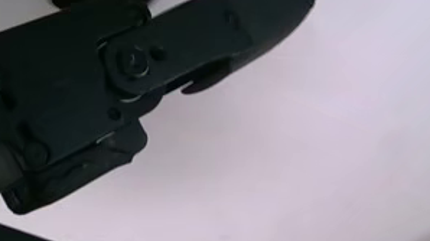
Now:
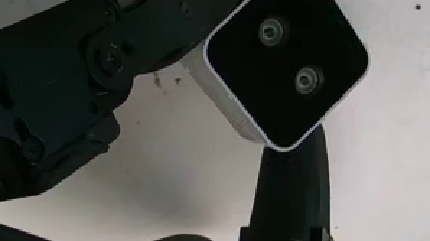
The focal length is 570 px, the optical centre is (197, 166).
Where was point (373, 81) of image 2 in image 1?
out of view
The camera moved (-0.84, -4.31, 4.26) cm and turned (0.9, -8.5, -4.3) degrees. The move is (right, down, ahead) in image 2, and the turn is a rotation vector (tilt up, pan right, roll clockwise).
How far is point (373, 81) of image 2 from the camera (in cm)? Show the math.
Match in image 1: out of view, so can't triangulate
Estimated depth ≈ 22.0 cm
